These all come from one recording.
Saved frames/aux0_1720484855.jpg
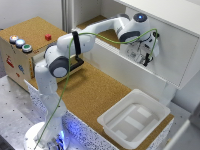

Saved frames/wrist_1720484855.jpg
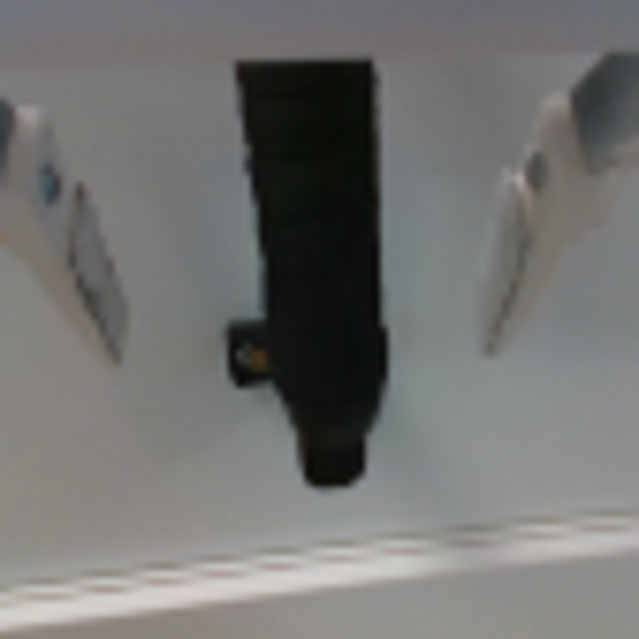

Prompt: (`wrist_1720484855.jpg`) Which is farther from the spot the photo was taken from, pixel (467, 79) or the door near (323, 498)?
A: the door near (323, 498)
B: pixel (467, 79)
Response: A

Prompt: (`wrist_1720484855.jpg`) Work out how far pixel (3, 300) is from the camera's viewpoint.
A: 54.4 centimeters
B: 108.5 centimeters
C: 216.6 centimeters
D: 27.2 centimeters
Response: D

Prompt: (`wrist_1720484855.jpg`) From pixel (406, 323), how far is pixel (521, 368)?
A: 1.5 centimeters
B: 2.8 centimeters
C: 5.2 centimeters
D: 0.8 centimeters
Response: C

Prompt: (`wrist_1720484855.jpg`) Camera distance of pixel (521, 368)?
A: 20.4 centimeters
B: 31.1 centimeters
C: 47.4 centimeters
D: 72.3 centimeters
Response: B

